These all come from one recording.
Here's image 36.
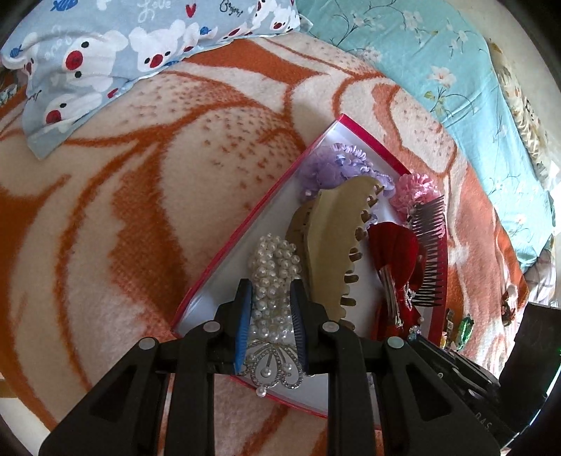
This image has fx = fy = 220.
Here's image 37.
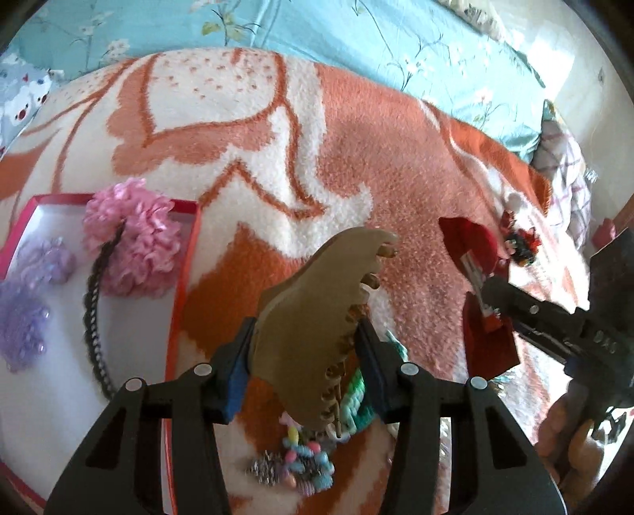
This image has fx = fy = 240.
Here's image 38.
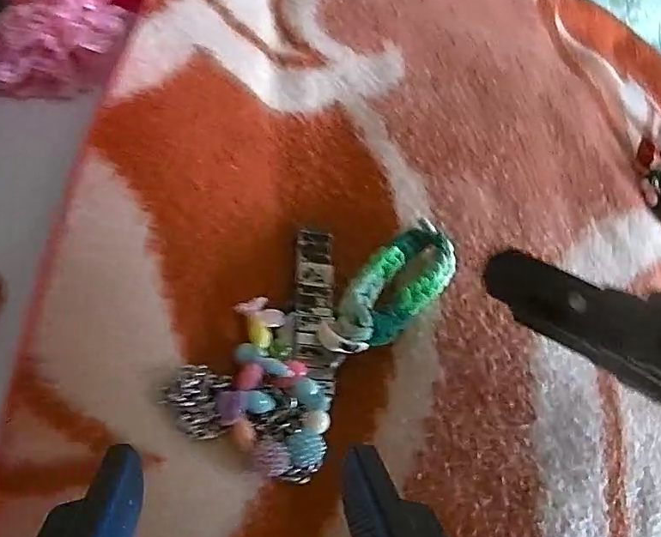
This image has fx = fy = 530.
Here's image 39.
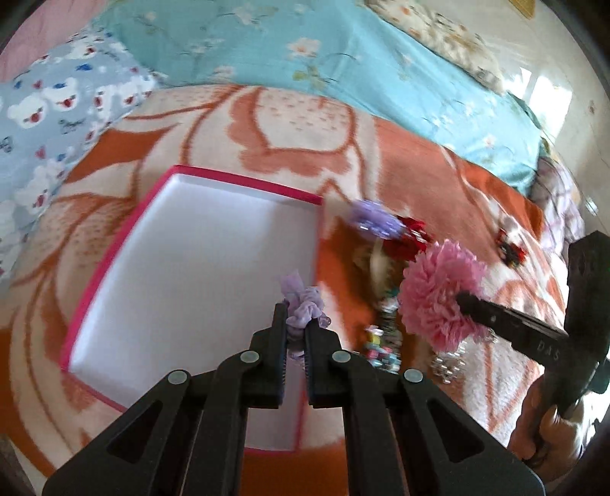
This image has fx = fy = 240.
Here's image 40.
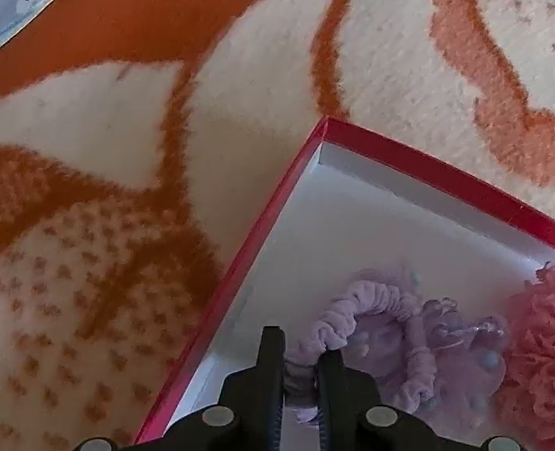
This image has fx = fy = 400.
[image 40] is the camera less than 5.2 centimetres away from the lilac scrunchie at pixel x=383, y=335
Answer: No.
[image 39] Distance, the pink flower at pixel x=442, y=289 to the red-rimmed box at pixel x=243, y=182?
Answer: 25.7 centimetres.
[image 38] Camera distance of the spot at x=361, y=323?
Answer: 20.4 centimetres.
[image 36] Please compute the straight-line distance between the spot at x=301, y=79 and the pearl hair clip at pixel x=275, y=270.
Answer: 30.8 centimetres.
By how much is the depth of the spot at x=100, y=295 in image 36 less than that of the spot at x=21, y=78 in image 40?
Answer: 10.5 centimetres.
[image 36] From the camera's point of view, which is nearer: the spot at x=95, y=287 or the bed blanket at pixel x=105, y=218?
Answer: The spot at x=95, y=287.
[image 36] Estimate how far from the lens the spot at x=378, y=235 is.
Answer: 17.3 centimetres.
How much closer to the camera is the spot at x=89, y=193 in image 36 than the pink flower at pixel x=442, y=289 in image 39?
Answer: 3.6 centimetres.
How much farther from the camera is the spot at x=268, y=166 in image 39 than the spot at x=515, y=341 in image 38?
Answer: 11.0 centimetres.
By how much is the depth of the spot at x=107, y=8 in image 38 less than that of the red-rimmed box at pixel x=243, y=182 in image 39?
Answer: 8.1 centimetres.
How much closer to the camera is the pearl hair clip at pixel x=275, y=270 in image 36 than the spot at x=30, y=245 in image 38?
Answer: 3.8 centimetres.
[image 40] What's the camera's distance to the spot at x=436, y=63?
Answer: 22.5 centimetres.
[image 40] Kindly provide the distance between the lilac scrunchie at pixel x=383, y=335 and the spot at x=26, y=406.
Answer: 12.9 centimetres.
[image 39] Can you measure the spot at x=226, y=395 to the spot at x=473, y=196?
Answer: 61.0 centimetres.
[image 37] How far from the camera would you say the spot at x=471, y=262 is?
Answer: 14.6 centimetres.
